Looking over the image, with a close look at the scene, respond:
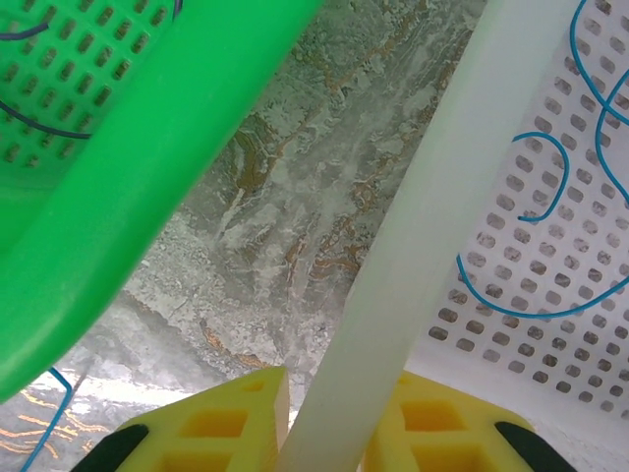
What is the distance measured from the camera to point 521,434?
0.196 feet

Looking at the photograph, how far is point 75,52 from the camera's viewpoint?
5.20 inches

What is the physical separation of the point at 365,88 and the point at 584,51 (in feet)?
0.33

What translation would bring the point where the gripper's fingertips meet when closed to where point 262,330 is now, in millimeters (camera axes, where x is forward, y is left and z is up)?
(72, 24, -5)

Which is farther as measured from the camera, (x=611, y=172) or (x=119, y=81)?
(x=611, y=172)

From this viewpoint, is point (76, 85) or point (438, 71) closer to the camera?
point (76, 85)

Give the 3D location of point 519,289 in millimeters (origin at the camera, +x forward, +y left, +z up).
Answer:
(180, -96, -25)

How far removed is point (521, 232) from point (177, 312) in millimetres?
156

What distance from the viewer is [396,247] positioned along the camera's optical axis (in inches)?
2.44

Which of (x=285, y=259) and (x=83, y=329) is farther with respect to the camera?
(x=285, y=259)

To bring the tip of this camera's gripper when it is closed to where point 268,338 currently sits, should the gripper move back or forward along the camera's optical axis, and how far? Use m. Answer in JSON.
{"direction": "forward", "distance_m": 0.073}

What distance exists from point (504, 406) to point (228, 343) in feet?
0.47

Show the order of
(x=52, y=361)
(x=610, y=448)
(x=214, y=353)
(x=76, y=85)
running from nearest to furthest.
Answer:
(x=52, y=361) → (x=76, y=85) → (x=214, y=353) → (x=610, y=448)

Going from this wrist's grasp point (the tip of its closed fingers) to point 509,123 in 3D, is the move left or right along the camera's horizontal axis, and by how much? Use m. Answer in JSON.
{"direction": "right", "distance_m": 0.031}

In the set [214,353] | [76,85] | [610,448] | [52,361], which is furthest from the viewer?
[610,448]

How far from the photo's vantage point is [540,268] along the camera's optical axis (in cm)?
18.0

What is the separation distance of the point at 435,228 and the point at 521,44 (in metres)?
0.03

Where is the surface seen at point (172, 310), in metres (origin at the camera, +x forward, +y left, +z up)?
(0.156, 0.059, -0.030)

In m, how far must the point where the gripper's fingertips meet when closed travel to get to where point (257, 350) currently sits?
0.08

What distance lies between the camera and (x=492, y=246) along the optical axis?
17.3 centimetres

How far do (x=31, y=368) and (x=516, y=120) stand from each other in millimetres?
89

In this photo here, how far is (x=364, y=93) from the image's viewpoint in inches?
6.27

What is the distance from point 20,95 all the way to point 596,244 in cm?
25.0

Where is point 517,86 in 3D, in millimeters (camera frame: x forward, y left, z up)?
(62, -33, 25)

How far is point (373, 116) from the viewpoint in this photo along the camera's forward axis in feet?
0.53

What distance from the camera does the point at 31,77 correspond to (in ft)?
0.43

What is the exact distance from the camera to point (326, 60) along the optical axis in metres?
0.15
